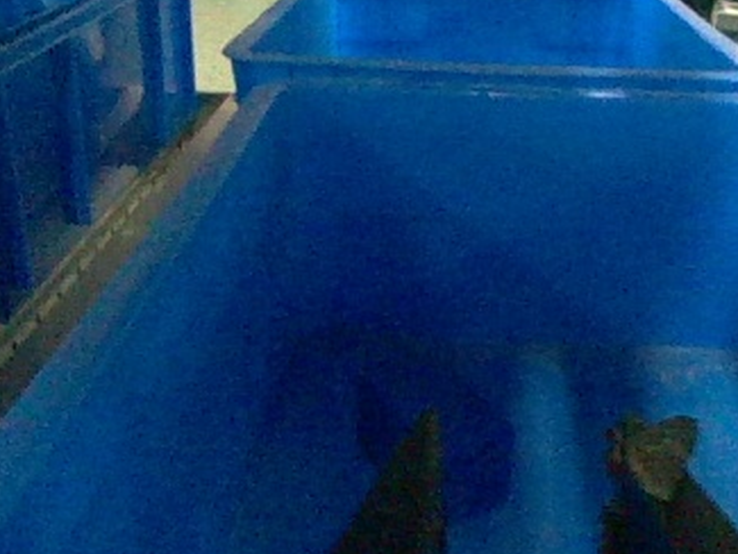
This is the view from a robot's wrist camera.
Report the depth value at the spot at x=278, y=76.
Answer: 53.3 centimeters.
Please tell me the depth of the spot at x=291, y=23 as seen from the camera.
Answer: 70.8 centimeters.
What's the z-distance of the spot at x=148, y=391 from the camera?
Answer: 29.0 centimeters.
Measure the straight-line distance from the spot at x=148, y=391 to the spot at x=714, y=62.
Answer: 46.5 centimeters.
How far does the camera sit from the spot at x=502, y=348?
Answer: 56.0 centimeters.
